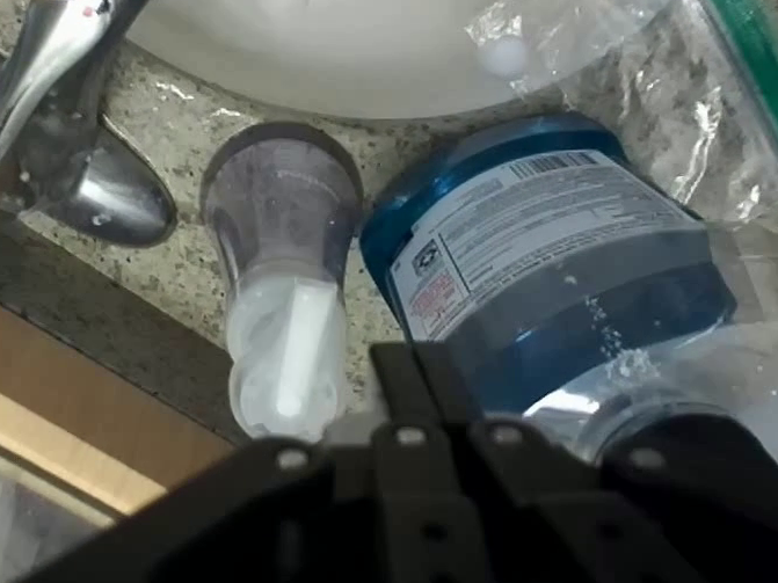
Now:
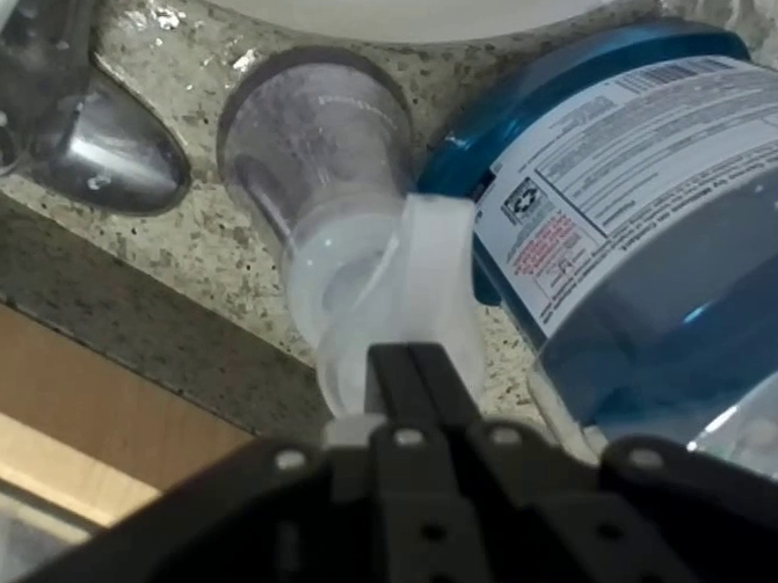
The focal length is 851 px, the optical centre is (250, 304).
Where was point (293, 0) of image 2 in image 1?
[267, 80]
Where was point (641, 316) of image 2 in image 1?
[477, 353]
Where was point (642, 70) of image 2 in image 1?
[533, 158]
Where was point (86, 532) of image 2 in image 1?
[72, 498]
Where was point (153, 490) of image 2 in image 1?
[124, 466]
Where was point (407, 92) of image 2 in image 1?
[356, 159]
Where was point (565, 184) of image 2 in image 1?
[454, 248]
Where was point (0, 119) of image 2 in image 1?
[24, 177]
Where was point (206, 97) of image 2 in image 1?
[193, 155]
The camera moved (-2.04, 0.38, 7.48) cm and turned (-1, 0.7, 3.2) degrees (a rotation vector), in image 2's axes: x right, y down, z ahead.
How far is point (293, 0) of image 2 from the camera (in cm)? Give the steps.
In image 1: (267, 80)
Lens distortion: small
Corrected for the turn = (267, 80) rotated by (1, -0.7, -3.2) degrees = (244, 64)
Parallax in y = 64 − 0 = 64 px
Pixels from centre = 64 − 304 = -240 px
Depth = (focal length × move down − pixels from centre × move ahead) ÷ parallax = (851 × 0.38 − (-240) × 7.48) ÷ 64 = (323.38 − (-1795.2)) ÷ 64 = 2118.58 ÷ 64 = 33.1 cm
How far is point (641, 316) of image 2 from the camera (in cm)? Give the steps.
In image 1: (477, 353)
Lens distortion: small
Corrected for the turn = (477, 353) rotated by (1, -0.7, -3.2) degrees = (468, 326)
Parallax in x = 468 − 641 = -173 px
Pixels from centre = 468 − 250 = 218 px
Depth = (focal length × move right − pixels from centre × move ahead) ÷ parallax = (851 × (-2.04) − 218 × 7.48) ÷ (-173) = (-1736.04 − 1630.64) ÷ (-173) = -3366.68 ÷ (-173) = 19.5 cm
